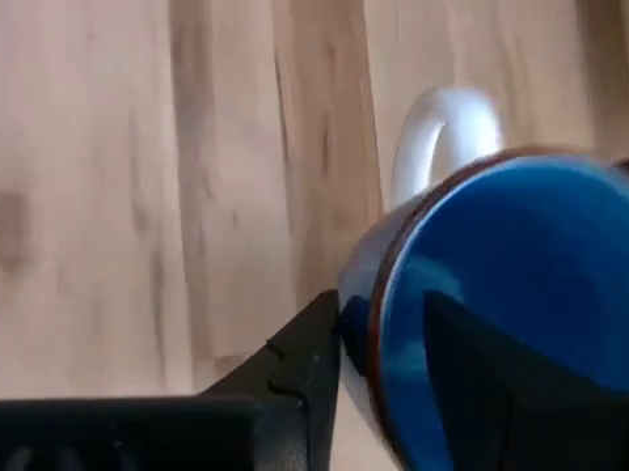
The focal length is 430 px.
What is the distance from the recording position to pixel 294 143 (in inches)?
7.57

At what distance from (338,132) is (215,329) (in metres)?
0.10

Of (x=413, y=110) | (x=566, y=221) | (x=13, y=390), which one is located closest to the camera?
(x=566, y=221)

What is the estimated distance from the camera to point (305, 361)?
0.225 feet

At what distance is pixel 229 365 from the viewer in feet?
0.59

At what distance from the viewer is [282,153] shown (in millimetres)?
191

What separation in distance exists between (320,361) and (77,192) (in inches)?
5.86

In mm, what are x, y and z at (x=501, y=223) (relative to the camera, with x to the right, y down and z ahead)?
(53, -4, 118)

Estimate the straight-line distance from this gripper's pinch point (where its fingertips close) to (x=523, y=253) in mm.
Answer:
46

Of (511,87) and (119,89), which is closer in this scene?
(119,89)

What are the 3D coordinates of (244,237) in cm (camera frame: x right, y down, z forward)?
(-2.9, 0.1, 18.5)

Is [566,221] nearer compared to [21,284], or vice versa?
[566,221]

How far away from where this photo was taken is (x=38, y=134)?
178 millimetres

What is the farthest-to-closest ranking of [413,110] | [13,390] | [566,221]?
[413,110] → [13,390] → [566,221]

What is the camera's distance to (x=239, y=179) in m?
0.19

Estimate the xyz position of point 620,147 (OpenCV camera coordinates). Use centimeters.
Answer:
(16.5, -4.8, 21.7)

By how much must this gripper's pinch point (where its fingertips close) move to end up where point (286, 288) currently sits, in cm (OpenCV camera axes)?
(-3.1, 0.4, 7.7)

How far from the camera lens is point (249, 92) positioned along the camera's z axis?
19.2 cm

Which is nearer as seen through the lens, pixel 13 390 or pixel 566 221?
pixel 566 221

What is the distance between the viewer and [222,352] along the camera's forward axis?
179 mm

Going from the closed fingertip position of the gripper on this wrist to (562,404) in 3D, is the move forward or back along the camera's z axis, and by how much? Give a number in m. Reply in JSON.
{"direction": "back", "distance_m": 0.055}

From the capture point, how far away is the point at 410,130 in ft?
0.65

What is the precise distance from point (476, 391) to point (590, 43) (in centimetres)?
23.4

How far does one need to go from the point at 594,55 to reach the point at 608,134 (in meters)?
0.04

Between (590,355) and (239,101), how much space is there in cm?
16.3

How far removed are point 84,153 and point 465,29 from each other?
187 mm

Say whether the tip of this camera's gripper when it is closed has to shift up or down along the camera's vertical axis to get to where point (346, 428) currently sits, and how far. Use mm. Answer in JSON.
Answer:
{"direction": "down", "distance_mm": 64}
